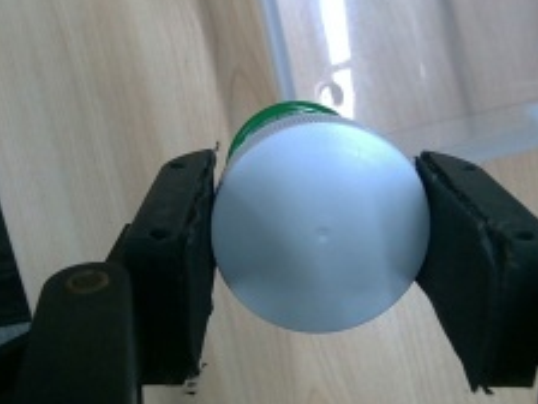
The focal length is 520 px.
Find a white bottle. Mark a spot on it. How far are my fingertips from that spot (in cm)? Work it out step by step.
Where the fingertips would meet: pixel (311, 188), depth ≈ 11.2 cm
White bottle: pixel (320, 224), depth ≈ 8.9 cm
Forward = object depth - fingertip depth = 8.9 - 11.2 = -2.3 cm
Right of the fingertips ≈ 0.0 cm
Down from the fingertips ≈ 0.5 cm
Distance = √(forward² + right² + down²) = √((-2.3)² + 0.0² + 0.5²) = 2.4 cm
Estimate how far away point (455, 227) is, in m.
0.083
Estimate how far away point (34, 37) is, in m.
0.263
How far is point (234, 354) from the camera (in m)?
0.279
